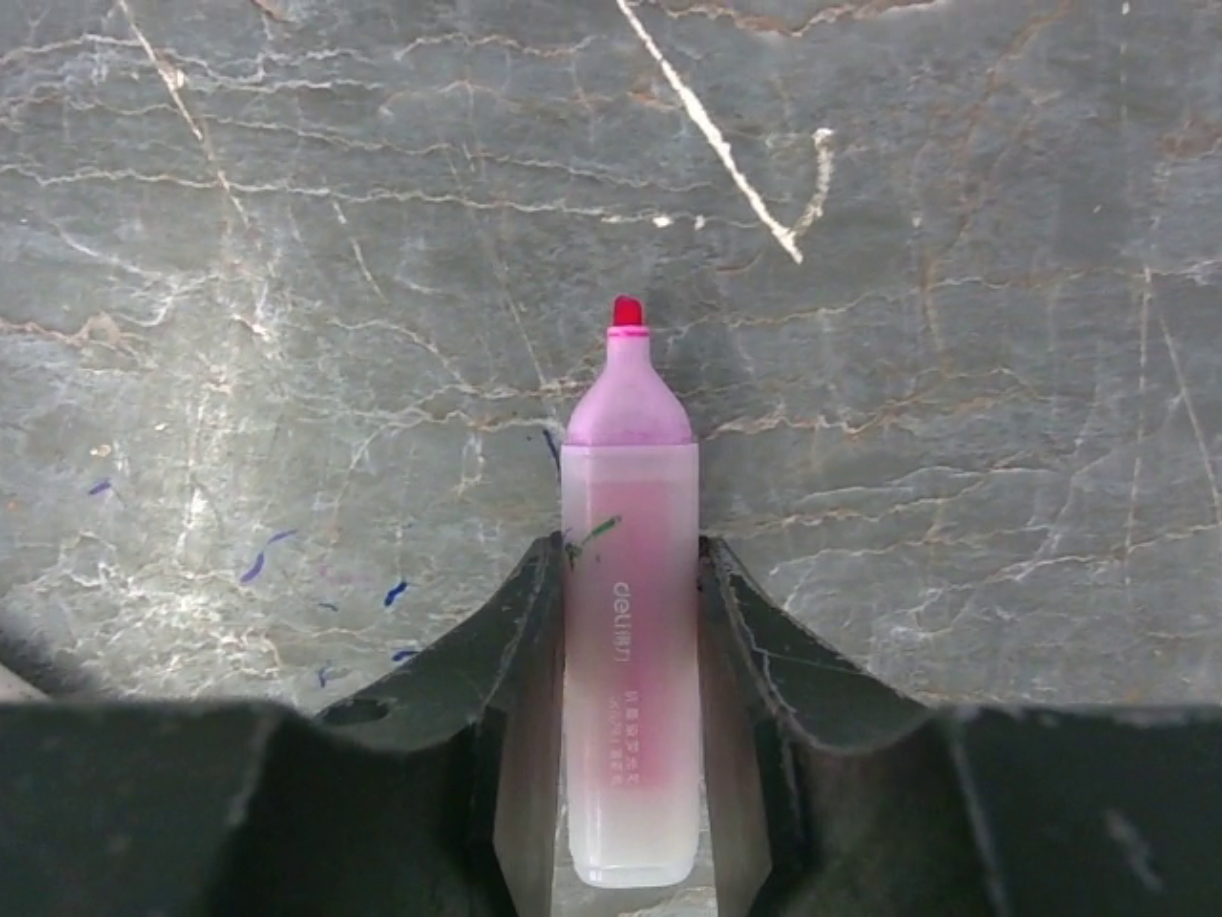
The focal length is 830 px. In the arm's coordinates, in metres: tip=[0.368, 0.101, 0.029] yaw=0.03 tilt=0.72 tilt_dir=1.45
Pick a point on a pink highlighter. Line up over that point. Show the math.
Pink highlighter: at (632, 755)
Spot straight below the gripper: (634, 554)
Error right in the image ~ -0.002 m
Error up in the image ~ -0.032 m
Image right, in the arm's axes = (cos(yaw), sin(yaw)) = (cos(0.03), sin(0.03)) = (1.000, 0.030)
Image up, in the arm's axes = (-sin(yaw), cos(yaw)) = (-0.030, 1.000)
Move = error right * image right + error up * image up = -0.002 * (1.000, 0.030) + (-0.032) * (-0.030, 1.000) = (-0.001, -0.032) m
Goal = tip + move = (0.368, 0.101) + (-0.001, -0.032) = (0.367, 0.069) m
Distance to move = sqrt((-0.001)**2 + (-0.032)**2) = 0.032 m
Lined up before the move (within 0.02 m)? 0.032 >= 0.02, so no
